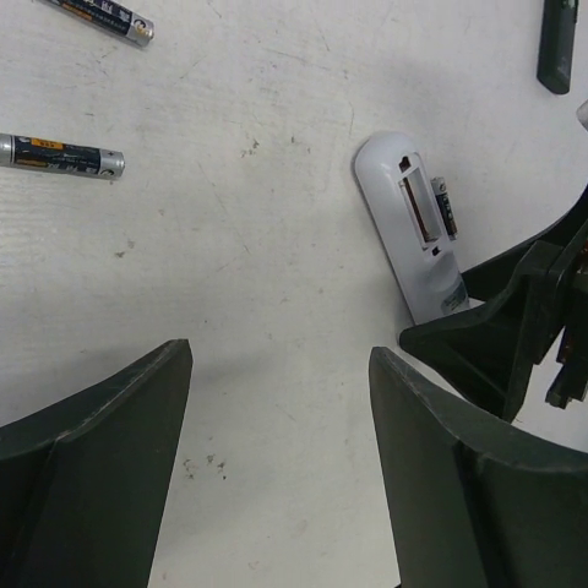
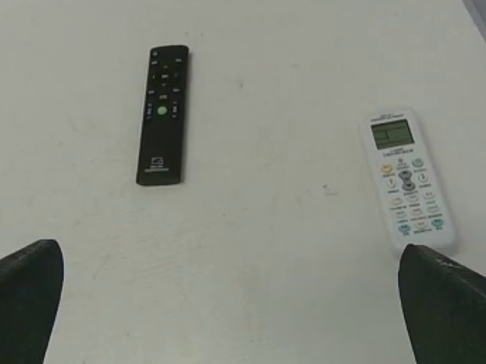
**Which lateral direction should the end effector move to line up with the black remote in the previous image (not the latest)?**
Right

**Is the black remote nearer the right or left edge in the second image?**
Left

